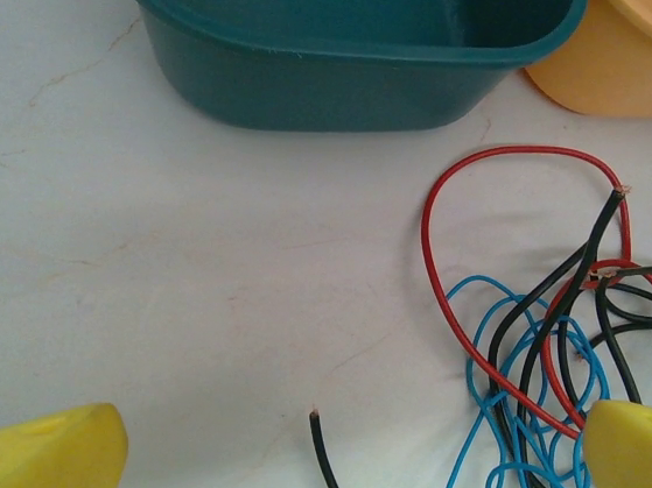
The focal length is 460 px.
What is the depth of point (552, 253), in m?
0.204
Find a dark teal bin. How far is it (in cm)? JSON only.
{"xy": [271, 52], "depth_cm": 12.4}
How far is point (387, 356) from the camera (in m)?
0.173
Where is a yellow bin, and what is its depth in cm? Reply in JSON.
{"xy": [642, 52], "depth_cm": 17.8}
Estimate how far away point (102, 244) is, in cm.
16.0
